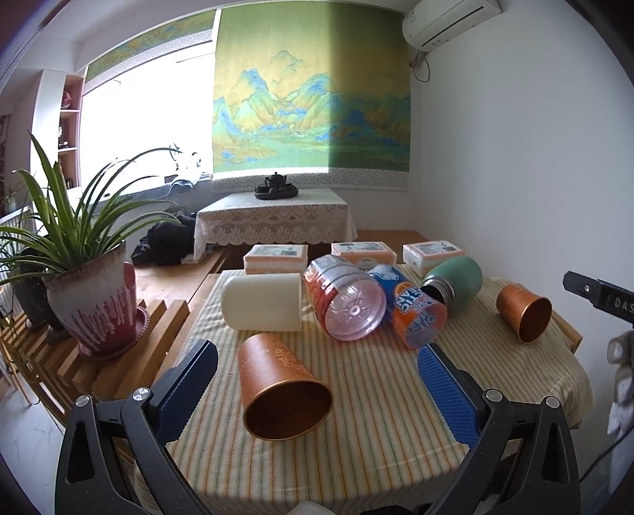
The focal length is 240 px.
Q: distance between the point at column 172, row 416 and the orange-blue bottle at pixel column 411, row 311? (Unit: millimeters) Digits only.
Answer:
250
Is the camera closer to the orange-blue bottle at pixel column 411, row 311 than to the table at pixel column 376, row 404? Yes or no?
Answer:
no
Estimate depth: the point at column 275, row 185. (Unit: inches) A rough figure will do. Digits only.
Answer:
49
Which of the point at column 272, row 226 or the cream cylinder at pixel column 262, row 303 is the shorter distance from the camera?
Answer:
cream cylinder at pixel column 262, row 303
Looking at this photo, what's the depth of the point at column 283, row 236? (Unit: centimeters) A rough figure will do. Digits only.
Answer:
110
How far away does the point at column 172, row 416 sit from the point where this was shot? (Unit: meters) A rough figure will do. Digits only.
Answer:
0.06
